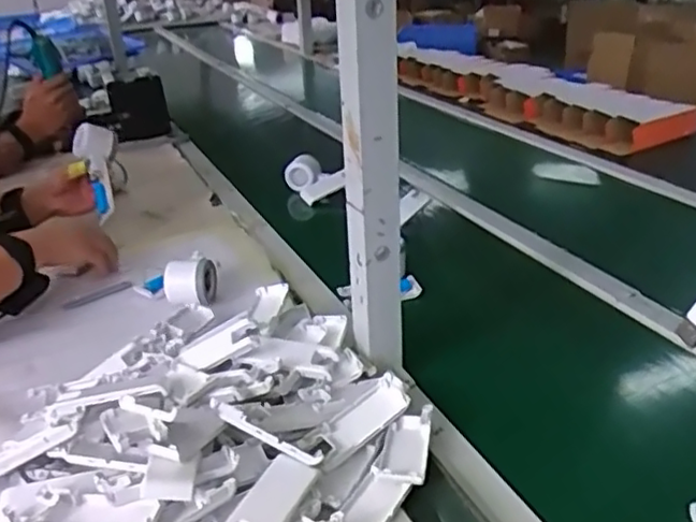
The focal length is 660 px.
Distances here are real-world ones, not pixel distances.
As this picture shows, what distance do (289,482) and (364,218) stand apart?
246 mm

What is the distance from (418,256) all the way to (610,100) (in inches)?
40.20

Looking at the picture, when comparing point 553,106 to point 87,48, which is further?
point 87,48

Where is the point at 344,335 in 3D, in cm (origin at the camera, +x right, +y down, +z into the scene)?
(-0.4, 8.0, 71.1)

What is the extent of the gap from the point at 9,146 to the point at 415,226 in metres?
0.79

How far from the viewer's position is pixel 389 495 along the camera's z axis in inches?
21.16

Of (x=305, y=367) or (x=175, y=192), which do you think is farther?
(x=175, y=192)

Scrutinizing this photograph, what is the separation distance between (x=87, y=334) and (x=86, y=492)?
35.8cm

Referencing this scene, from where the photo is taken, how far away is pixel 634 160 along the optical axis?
136.7 centimetres

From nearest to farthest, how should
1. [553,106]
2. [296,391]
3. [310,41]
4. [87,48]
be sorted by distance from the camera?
[296,391] → [553,106] → [87,48] → [310,41]

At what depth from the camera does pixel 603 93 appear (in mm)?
1675

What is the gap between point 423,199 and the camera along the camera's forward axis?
1131mm

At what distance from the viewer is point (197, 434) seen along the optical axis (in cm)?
53.7

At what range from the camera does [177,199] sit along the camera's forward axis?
133.5 cm

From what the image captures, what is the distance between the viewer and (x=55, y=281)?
89.7 centimetres

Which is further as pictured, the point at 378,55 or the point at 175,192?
the point at 175,192

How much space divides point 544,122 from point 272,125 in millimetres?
776

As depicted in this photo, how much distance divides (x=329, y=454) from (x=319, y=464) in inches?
0.88

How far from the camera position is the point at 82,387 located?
632 millimetres

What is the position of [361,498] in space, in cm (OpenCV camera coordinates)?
(1.1, 19.4, 54.0)

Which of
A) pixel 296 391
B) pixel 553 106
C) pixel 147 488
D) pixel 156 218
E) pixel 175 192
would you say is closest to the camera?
pixel 147 488

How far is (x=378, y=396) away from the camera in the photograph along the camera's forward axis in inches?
24.45

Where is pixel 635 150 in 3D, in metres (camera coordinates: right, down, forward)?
(0.587, -0.225, 1.352)
